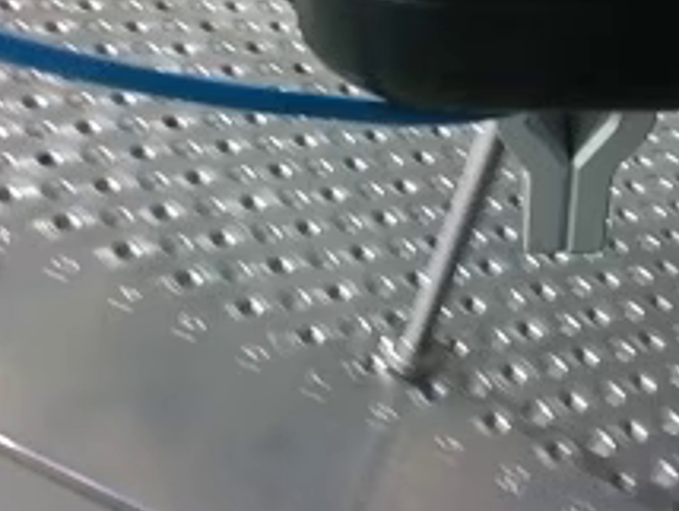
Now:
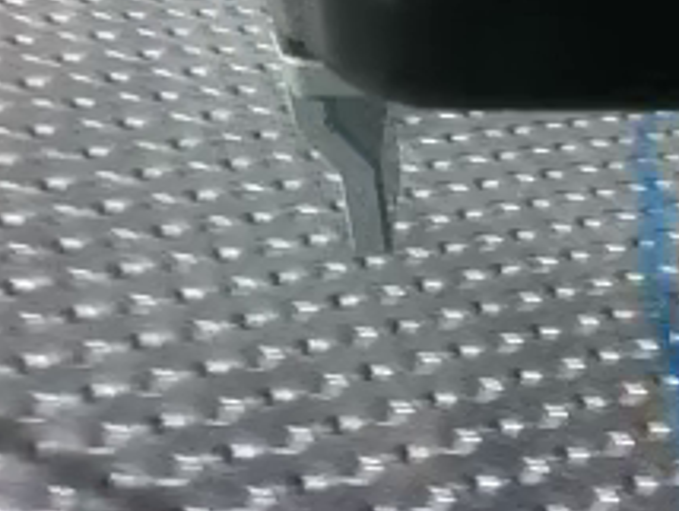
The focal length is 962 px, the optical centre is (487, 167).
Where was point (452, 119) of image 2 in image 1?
out of view
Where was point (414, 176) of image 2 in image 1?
out of view
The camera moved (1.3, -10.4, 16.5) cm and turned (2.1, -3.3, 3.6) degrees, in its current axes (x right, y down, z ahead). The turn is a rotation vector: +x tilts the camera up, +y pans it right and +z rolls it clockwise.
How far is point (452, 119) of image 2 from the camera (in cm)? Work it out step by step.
In image 1: out of view, so can't triangulate
Depth ≈ 38.1 cm
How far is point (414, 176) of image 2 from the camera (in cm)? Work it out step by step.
In image 1: out of view, so can't triangulate
Depth ≈ 34.6 cm
